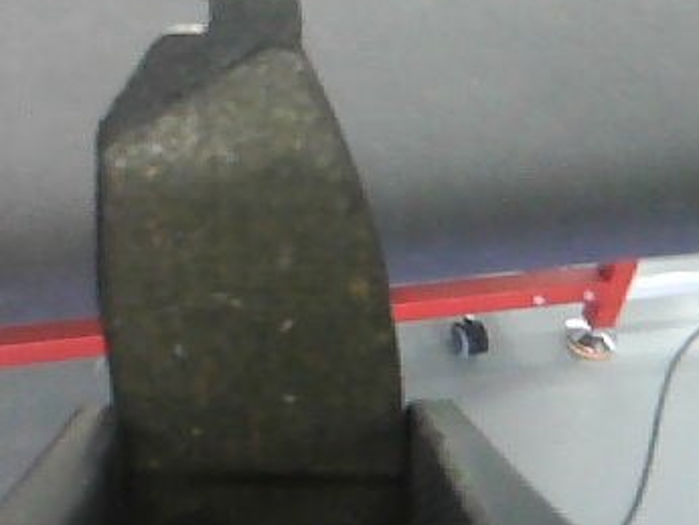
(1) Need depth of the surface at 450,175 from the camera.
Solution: 58.0 cm.
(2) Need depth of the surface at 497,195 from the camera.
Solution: 57.9 cm.
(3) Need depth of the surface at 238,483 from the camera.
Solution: 11.1 cm.
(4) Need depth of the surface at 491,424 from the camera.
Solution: 153.6 cm.
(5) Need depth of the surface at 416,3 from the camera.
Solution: 73.1 cm.
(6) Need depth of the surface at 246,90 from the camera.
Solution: 11.4 cm.
